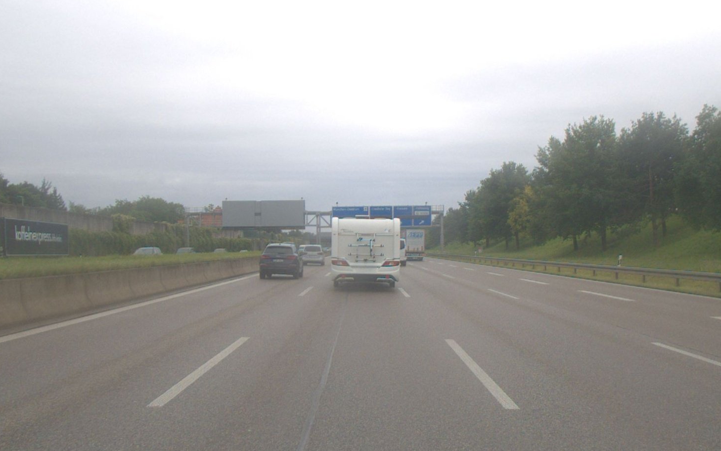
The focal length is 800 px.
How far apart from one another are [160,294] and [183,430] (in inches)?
741

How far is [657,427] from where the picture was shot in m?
6.98

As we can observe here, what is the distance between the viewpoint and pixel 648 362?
11.1 m

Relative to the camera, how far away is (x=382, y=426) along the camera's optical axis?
6.98 metres

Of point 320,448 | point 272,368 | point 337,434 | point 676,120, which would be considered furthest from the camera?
point 676,120

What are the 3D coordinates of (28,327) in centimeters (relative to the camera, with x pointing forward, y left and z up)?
(1484, 611, -180)

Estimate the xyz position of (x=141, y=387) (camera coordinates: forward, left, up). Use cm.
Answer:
(875, 239, -168)

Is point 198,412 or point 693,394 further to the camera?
point 693,394

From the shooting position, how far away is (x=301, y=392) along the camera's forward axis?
28.3 feet

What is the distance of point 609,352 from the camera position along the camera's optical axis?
11.9 m

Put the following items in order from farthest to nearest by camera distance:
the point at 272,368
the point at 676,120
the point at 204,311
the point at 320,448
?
the point at 676,120, the point at 204,311, the point at 272,368, the point at 320,448

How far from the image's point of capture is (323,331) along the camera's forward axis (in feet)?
49.1

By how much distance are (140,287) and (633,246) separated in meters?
60.6

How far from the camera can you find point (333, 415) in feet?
24.2

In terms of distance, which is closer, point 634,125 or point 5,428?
point 5,428

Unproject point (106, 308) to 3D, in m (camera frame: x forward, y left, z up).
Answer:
(19.51, 6.17, -1.93)

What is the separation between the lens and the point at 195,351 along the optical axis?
11914mm

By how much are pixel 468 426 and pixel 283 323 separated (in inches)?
396

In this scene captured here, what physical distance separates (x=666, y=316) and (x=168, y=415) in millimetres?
14755

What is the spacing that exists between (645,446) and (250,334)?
8.94 m

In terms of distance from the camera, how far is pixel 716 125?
170 feet

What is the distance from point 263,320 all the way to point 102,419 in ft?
32.5

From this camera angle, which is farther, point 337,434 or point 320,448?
point 337,434
